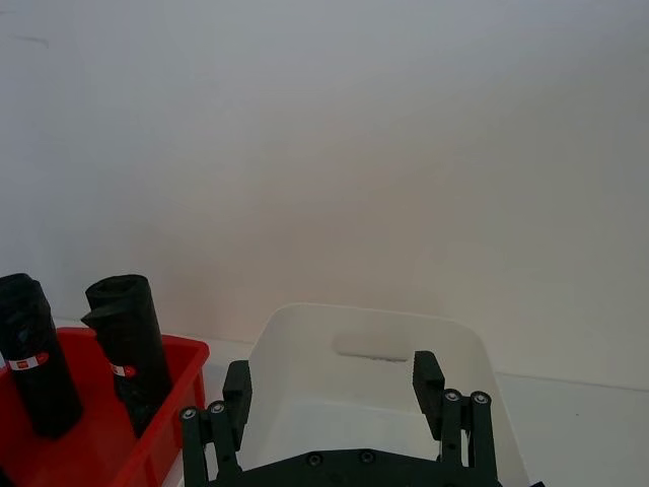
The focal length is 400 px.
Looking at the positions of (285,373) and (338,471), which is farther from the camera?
(285,373)

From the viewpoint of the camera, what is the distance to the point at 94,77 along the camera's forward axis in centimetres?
40.7

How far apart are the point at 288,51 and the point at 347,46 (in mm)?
55

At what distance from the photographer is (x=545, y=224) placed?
39.0cm

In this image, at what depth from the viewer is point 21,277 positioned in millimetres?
333

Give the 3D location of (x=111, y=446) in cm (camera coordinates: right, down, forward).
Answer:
(-19.7, 18.9, 36.8)

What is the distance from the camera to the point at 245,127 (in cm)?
40.2

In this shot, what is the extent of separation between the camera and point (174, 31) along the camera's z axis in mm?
376

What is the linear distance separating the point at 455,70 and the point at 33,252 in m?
0.543

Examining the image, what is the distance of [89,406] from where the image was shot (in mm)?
414

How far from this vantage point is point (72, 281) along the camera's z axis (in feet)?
1.721

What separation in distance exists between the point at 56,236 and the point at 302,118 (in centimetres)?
35.2

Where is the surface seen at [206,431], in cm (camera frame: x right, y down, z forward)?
(-4.0, 6.4, 13.6)

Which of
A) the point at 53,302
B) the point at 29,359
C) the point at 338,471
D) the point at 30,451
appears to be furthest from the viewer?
the point at 53,302

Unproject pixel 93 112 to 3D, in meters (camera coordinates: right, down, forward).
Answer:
(-0.244, -0.141, 0.422)

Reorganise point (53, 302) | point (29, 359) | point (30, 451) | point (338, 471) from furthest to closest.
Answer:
point (53, 302)
point (30, 451)
point (29, 359)
point (338, 471)

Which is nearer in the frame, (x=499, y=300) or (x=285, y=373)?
(x=285, y=373)

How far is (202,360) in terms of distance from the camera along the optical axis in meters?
0.385

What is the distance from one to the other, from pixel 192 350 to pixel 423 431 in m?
0.240

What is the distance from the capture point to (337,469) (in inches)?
4.17

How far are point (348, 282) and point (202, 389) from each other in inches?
7.47

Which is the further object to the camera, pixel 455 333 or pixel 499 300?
pixel 499 300

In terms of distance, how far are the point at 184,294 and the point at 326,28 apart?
1.136ft
